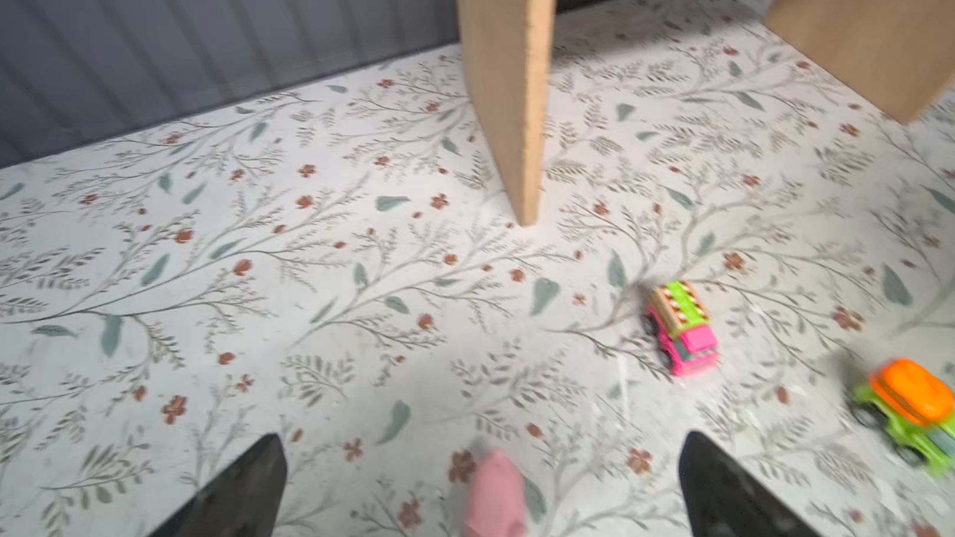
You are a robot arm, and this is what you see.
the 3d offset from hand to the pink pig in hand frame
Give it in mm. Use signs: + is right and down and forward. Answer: (+9, +123, +60)
